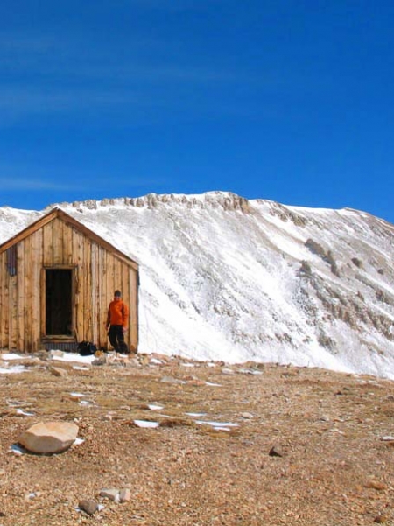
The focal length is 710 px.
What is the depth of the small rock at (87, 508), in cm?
580.5
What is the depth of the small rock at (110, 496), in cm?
609.0
